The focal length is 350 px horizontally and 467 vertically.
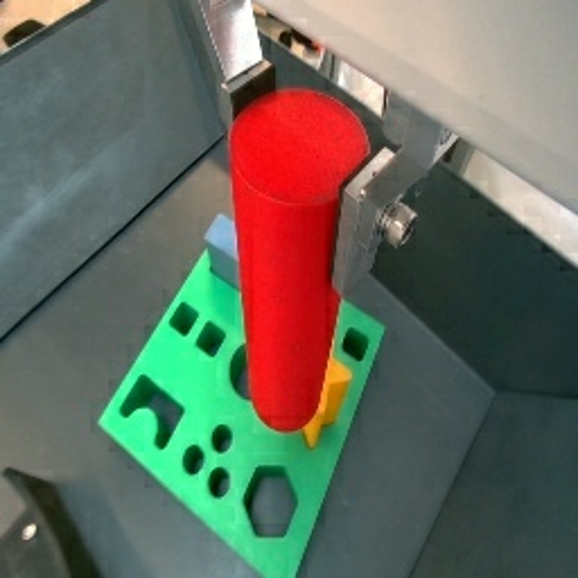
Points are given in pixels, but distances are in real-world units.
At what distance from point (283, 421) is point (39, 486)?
11.90 inches

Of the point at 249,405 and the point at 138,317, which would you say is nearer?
the point at 249,405

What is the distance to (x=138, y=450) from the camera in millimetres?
356

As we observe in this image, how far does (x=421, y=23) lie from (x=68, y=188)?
52.9 cm

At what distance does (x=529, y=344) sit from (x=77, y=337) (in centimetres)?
54.1

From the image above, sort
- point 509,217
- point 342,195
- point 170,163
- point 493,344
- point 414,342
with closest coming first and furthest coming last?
point 342,195, point 509,217, point 493,344, point 414,342, point 170,163

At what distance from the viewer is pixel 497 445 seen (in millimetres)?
382

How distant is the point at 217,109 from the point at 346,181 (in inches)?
20.73

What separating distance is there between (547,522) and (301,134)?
35.0cm

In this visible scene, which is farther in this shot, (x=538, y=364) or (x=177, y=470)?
(x=538, y=364)

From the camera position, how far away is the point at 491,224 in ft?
1.18

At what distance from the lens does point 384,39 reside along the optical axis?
7.3 centimetres

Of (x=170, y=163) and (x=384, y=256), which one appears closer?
(x=384, y=256)

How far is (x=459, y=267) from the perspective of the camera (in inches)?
15.80

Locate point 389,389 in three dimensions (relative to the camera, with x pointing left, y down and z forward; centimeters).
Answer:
(-13.1, 9.2, 43.0)

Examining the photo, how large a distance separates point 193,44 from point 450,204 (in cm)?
43.5

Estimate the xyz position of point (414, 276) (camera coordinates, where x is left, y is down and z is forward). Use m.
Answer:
(-0.168, -0.012, 0.448)

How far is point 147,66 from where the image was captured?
1.736 ft

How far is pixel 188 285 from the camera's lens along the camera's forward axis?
1.409 ft

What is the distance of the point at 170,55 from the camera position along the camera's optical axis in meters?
0.55

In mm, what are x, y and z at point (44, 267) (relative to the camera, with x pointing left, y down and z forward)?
(321, -22, 470)

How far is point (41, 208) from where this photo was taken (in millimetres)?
467

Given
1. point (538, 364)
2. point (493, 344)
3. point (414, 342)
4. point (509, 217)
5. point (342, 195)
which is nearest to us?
point (342, 195)
